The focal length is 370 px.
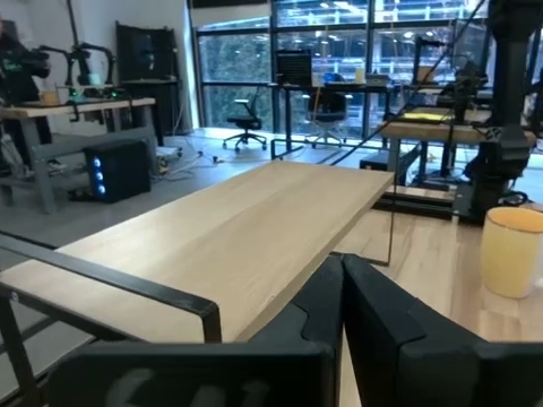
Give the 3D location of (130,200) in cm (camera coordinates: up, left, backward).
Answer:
(2.5, 130.0, -354.4)

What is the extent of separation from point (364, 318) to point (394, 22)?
5.03 meters

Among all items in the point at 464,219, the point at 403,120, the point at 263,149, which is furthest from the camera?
the point at 263,149

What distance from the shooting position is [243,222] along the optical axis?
353 millimetres

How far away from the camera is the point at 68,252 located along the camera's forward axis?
1.011 ft

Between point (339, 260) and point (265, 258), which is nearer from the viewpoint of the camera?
point (339, 260)

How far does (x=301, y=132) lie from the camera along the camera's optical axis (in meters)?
5.26

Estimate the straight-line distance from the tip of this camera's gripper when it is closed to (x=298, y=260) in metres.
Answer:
0.17

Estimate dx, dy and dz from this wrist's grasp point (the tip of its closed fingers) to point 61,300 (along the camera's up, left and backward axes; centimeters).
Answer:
(-4.2, 15.5, -14.0)

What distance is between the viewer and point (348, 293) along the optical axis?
0.09 m

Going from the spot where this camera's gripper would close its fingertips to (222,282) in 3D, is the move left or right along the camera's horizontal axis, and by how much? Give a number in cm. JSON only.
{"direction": "left", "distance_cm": 5.4}

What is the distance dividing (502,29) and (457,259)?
402 millimetres

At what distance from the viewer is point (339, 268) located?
0.304ft

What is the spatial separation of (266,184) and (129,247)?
19.9 cm

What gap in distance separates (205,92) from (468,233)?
5732mm

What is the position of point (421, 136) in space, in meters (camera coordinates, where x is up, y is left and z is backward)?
(0.365, -0.815, -1.920)

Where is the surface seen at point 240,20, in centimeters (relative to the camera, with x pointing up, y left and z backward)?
(262.5, 43.3, -532.9)

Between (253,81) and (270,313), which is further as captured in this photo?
(253,81)

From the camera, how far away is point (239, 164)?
4668 millimetres

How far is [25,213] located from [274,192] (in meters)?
3.53

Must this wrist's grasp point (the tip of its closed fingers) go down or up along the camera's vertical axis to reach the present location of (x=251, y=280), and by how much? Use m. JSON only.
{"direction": "down", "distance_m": 0.033}

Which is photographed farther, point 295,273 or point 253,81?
point 253,81

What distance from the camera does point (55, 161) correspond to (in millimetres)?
3594

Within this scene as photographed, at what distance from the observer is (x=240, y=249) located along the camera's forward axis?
30.2cm

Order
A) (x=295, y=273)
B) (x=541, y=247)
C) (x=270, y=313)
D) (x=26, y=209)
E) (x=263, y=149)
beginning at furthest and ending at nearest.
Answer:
(x=263, y=149)
(x=26, y=209)
(x=541, y=247)
(x=295, y=273)
(x=270, y=313)

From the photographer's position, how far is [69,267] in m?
0.22

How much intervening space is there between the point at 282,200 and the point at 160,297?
0.24 m
